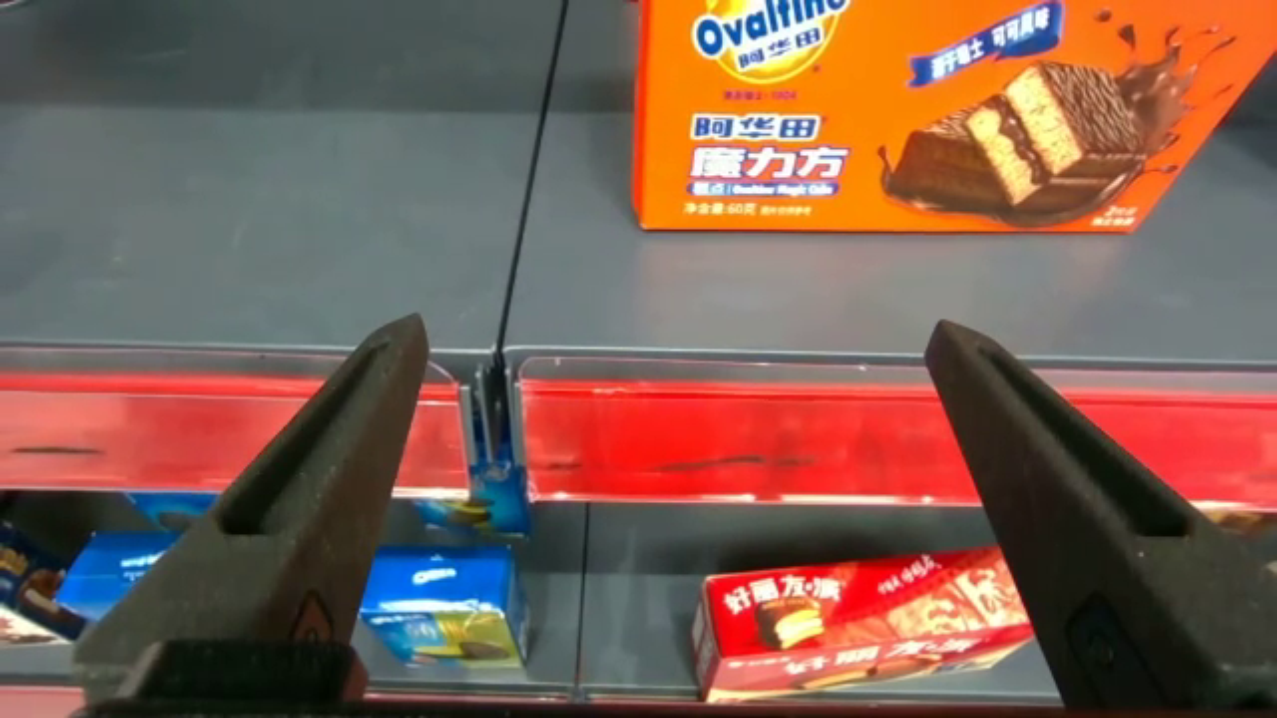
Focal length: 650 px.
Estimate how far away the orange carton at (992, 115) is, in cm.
20.8
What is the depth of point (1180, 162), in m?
0.219
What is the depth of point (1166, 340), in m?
0.212
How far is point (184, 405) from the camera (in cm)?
20.8
